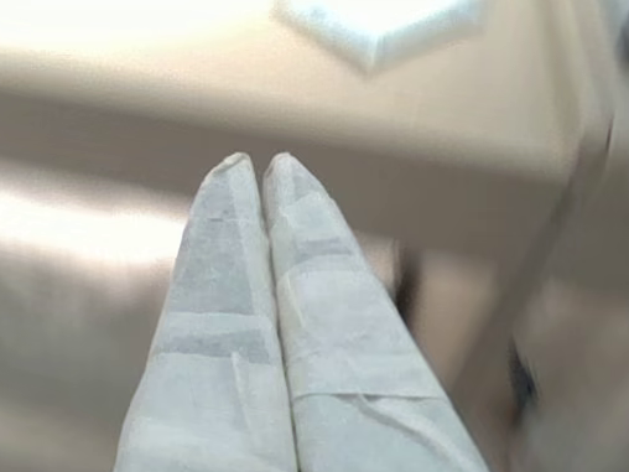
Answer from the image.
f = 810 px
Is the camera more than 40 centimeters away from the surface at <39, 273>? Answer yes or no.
yes

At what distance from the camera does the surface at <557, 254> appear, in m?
Its depth is about 0.555 meters.

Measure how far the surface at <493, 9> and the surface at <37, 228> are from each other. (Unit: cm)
They're about 48.1 centimeters apart.

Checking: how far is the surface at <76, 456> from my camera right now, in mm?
Depth: 853 millimeters.

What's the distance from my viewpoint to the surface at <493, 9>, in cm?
Approximately 60.8 centimeters.

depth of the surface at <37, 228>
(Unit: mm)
808 millimeters from the camera.

